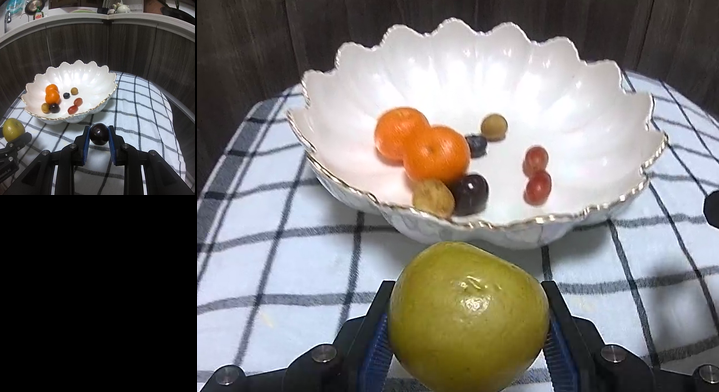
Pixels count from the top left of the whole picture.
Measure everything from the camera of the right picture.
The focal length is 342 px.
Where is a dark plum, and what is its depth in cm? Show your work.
Location: (470, 194)
Opposite edges: (453, 196), (489, 192)
Apparent size = sqrt((489 - 453)^2 + (196 - 192)^2) = 36 px
Real size: about 2.3 cm
Distance from the camera = focal length * real size / apparent size = 342 * 2.3 / 36 = 21.8 cm
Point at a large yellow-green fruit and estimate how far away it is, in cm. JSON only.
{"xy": [470, 319], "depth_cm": 8.0}
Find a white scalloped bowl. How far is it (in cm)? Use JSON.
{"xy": [583, 113], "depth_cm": 30.6}
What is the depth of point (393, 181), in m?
0.25
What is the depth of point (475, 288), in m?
0.09
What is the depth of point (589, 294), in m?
0.20
